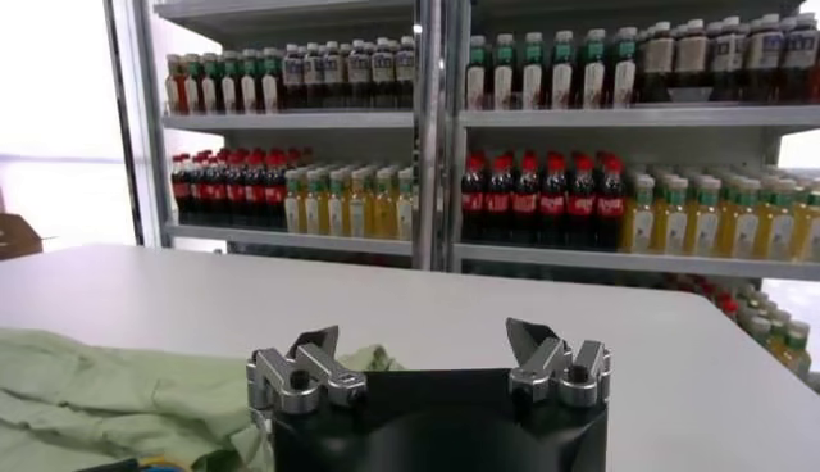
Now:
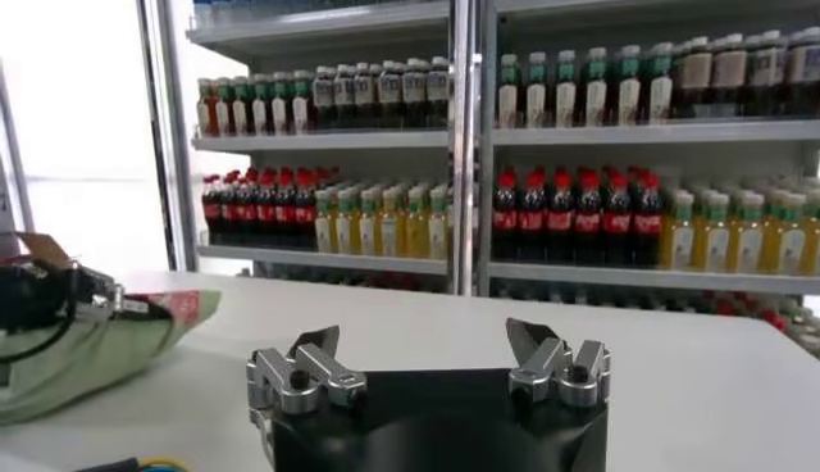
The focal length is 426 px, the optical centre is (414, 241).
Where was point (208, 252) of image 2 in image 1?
[177, 231]
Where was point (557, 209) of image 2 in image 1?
[523, 191]
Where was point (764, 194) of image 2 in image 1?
[722, 179]
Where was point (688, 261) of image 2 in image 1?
[648, 243]
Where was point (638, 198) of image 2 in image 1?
[602, 181]
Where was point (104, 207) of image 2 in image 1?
[77, 187]
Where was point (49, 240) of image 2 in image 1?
[19, 220]
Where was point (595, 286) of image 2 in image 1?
[561, 268]
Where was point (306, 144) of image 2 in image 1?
[276, 123]
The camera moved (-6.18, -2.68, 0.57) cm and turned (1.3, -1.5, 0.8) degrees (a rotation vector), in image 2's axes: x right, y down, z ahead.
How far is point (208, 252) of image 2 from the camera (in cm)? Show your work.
Same point in image 1: (177, 231)
Lens distortion: small
Without the rotation = (177, 231) rotated by (-1.3, 1.5, -0.8) degrees = (191, 244)
Parallax in x = 191 - 208 = -17 px
Pixels from centre = 191 - 414 = -223 px
Depth = (focal length * move right - pixels from centre * move ahead) / parallax = (426 * (-6.18) - (-223) * 0.57) / (-17) = (-2632.68 - (-127.11)) / (-17) = -2505.57 / (-17) = 147.4 cm
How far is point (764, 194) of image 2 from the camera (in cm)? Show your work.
Same point in image 1: (722, 179)
Lens distortion: small
Without the rotation = (722, 179) rotated by (-1.3, 1.5, -0.8) degrees = (737, 183)
Parallax in x = 737 - 764 = -27 px
Pixels from centre = 737 - 414 = 323 px
Depth = (focal length * move right - pixels from centre * move ahead) / parallax = (426 * (-6.18) - 323 * 0.57) / (-27) = (-2632.68 - 184.11) / (-27) = -2816.79 / (-27) = 104.3 cm
